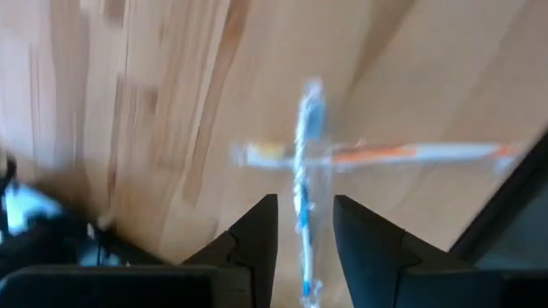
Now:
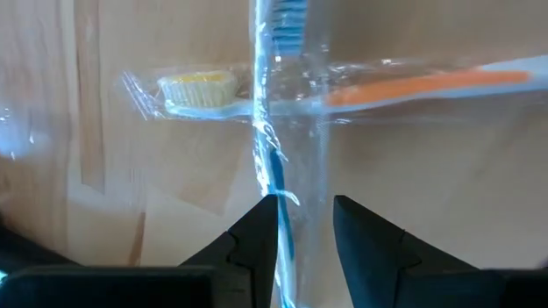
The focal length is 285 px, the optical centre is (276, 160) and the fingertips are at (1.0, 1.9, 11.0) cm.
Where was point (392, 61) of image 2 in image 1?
[362, 142]
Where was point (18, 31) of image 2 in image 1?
[168, 118]
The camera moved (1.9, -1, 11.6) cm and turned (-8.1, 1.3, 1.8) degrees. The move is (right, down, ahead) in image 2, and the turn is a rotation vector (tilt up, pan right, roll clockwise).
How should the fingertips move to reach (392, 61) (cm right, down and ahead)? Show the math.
In image 1: (362, 142)
Lens distortion: small
Without the rotation = (362, 142) rotated by (8.1, -1.3, -1.8) degrees = (355, 99)
Disparity in y = 99 - 61 = 38 px
Pixels from centre = 99 - 160 = -61 px
Depth = (focal length * move down - pixels from centre * move ahead) / disparity = (285 * (-1) - (-61) * 11.6) / 38 = (-285 - (-707.6)) / 38 = 422.6 / 38 = 11.1 cm
Right of the camera = (x - centre x) * depth / focal length = (392 - 276) * 11.1 / 285 = 4.5 cm
Down from the camera = (y - centre y) * depth / focal length = (61 - 160) * 11.1 / 285 = -3.9 cm
From the fingertips = (right, down, depth) - fingertips = (4.5, -3.9, 11.1) - (1.0, 1.9, 11.0) = (3.5, -5.8, 0.1) cm
Between the fingers? no
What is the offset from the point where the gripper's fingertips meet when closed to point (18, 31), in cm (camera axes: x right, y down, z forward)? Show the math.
In image 1: (168, 118)
Lens distortion: small
Without the rotation = (168, 118) rotated by (8.1, -1.3, -1.8) degrees = (155, 79)
Disparity in x = 155 - 18 = 137 px
Pixels from centre = 155 - 276 = -121 px
Depth = (focal length * move right - pixels from centre * move ahead) / disparity = (285 * 1.9 - (-121) * 11.6) / 137 = (541.5 - (-1403.6)) / 137 = 1945.1 / 137 = 14.2 cm
Right of the camera ≈ -13.0 cm
Down from the camera ≈ -6.5 cm
From the fingertips = (right, down, depth) - fingertips = (-13.0, -6.5, 14.2) - (1.0, 1.9, 11.0) = (-14.0, -8.4, 3.2) cm
Between the fingers? no
